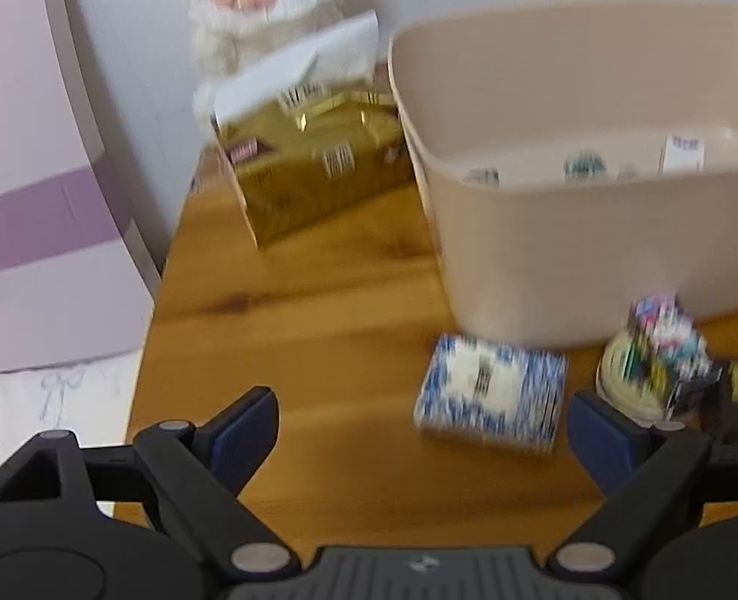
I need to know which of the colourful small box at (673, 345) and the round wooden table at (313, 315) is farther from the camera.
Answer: The round wooden table
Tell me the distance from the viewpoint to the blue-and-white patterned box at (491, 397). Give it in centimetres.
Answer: 24.7 cm
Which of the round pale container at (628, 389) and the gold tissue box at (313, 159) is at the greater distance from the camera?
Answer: The gold tissue box
